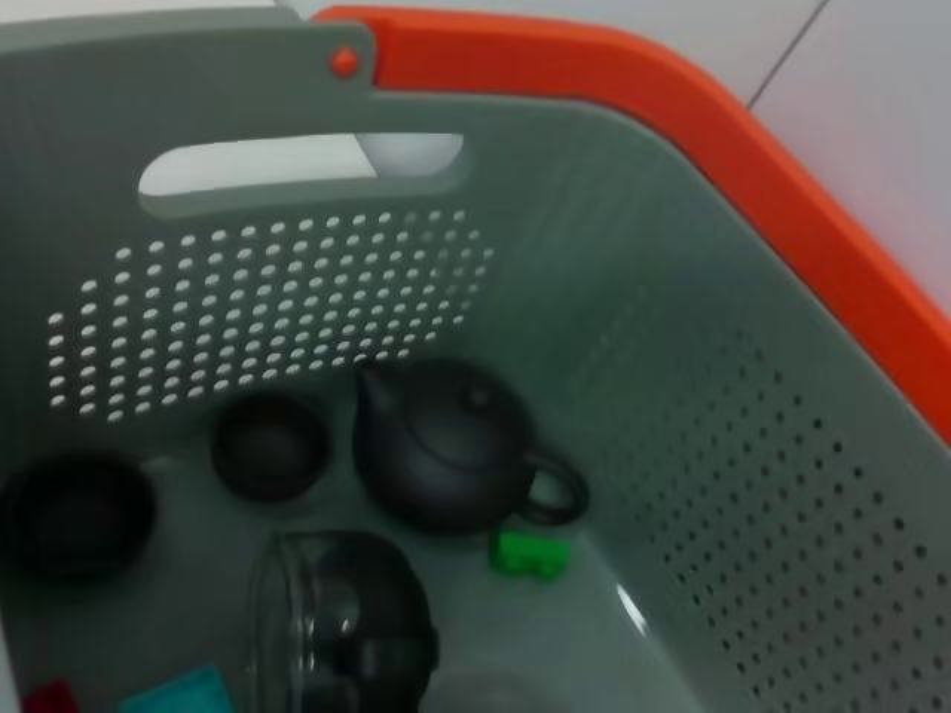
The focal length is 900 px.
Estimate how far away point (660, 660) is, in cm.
38.6
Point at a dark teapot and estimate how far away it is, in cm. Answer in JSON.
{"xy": [446, 446], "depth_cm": 35.7}
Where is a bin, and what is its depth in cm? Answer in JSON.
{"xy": [713, 446], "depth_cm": 34.4}
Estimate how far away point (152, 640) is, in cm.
32.1
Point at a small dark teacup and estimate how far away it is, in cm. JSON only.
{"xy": [269, 443], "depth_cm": 36.4}
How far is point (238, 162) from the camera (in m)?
0.451
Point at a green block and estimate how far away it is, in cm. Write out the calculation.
Pixel: (531, 553)
Edge pixels: (489, 548), (568, 563)
Span in pixels = √((568 − 489)² + (563 − 548)²) = 80 px
Actual span ≈ 3.5 cm
Depth = focal length × actual span / span in pixels = 900 × 3.5 / 80 = 39.4 cm
